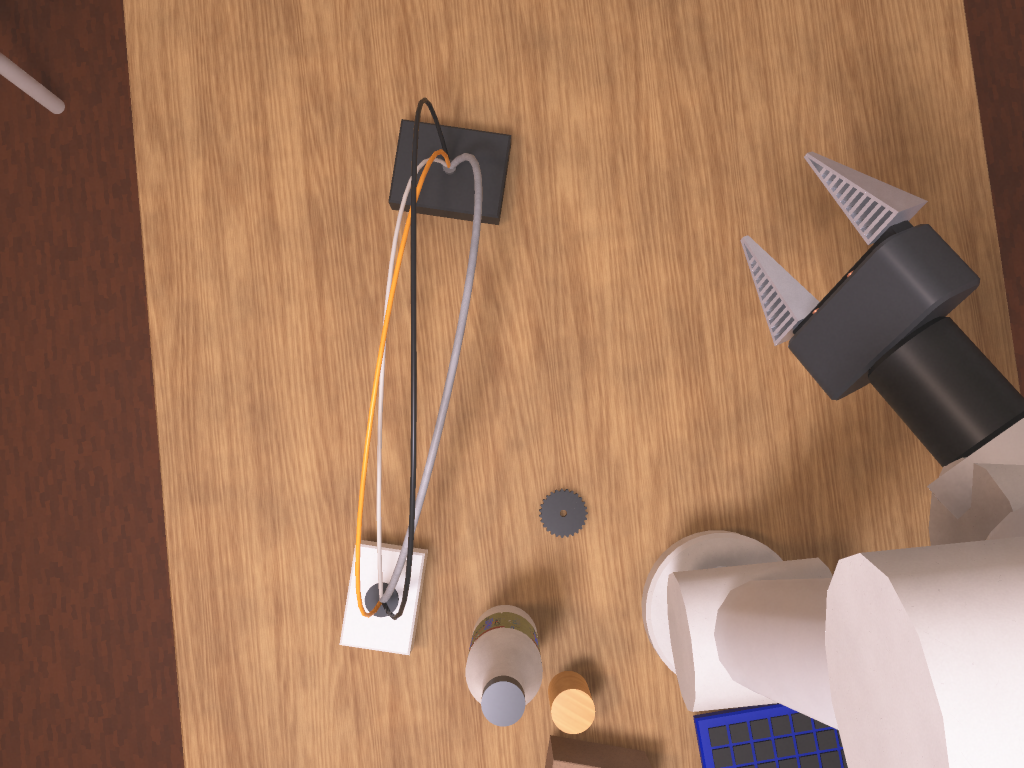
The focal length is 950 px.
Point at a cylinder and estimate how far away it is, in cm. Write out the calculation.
Pixel: (571, 702)
Endpoints: (551, 708), (590, 695)
Size in the image = √((590 − 551)² + (708 − 695)²) = 41 px
Actual size ≈ 3.5 cm
Depth = focal length × actual size / size in the image = 950 × 3.5 / 41 = 81.1 cm
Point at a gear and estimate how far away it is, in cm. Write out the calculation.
Pixel: (569, 519)
Endpoints: (541, 513), (587, 513)
Size in the image = 587 − 541 = 46 px
Actual size ≈ 4.2 cm
Depth = focal length × actual size / size in the image = 950 × 4.2 / 46 = 86.7 cm
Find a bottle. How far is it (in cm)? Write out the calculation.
Pixel: (504, 663)
Endpoints: (466, 671), (540, 660)
Size in the image = √((540 − 466)² + (671 − 660)²) = 75 px
Actual size ≈ 5.7 cm
Depth = focal length × actual size / size in the image = 950 × 5.7 / 75 = 72.2 cm
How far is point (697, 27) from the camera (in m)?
0.918
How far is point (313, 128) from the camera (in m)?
0.910
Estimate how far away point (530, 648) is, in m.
0.735
